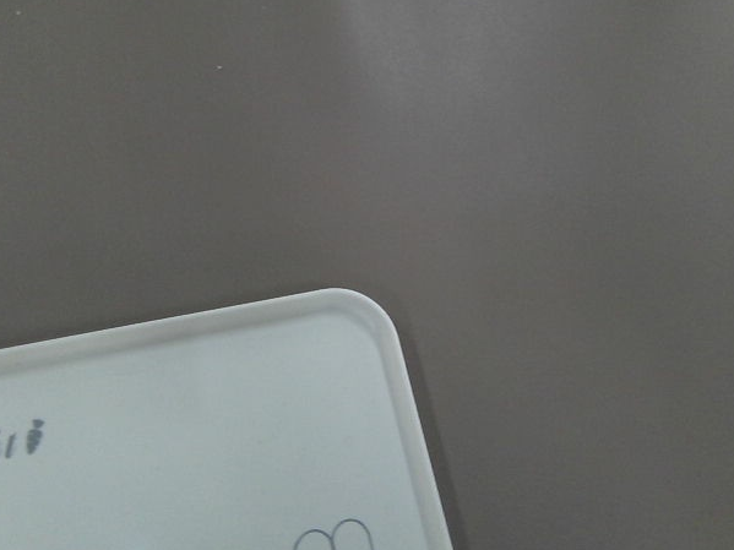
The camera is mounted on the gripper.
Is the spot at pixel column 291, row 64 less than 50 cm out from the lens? Yes
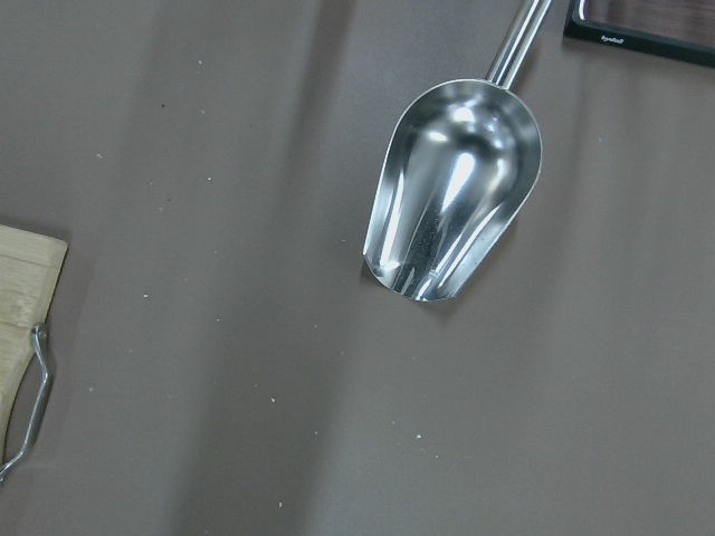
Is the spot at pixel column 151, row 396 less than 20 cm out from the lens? No
